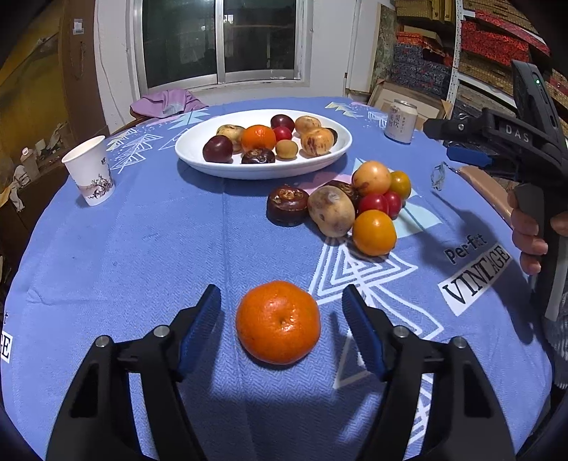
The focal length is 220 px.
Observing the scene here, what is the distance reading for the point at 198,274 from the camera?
16.0cm

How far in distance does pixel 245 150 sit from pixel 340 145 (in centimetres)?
13.5

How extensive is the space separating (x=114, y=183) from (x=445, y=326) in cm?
44.3

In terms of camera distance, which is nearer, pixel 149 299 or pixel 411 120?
pixel 149 299

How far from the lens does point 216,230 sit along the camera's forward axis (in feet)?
0.636

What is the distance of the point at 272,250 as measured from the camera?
180mm

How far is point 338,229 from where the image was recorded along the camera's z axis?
0.560 feet

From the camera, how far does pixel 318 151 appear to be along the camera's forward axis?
266 mm

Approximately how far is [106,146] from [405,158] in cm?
67.9

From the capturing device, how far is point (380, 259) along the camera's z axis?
173 mm

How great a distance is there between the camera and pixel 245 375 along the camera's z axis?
108 mm

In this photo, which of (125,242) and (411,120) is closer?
(125,242)

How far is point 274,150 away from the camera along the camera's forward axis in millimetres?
286

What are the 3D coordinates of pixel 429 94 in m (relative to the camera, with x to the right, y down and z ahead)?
(0.976, -0.921, 0.965)

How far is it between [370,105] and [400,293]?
164.5cm

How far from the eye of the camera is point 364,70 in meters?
1.194

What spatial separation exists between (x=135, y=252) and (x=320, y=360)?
18.0cm

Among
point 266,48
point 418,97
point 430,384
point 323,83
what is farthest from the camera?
point 323,83

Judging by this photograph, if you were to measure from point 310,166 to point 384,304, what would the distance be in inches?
6.08

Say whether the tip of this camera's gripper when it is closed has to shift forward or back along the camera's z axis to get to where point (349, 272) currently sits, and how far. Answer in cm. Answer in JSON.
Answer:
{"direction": "forward", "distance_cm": 3.4}

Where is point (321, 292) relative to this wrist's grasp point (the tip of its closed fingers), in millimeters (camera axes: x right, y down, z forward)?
(29, 8, 22)

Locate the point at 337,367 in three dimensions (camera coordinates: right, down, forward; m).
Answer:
(0.034, 0.081, 0.111)

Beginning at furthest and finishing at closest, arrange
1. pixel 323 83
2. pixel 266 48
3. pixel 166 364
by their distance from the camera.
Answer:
pixel 323 83
pixel 266 48
pixel 166 364

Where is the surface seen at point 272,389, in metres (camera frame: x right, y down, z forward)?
(-0.005, 0.089, 0.102)

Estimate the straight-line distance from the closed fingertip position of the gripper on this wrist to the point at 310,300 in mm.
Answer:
23

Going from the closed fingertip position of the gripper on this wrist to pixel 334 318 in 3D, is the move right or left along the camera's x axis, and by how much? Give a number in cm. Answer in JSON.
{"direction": "right", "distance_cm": 3.7}

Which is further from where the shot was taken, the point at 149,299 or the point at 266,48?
the point at 266,48
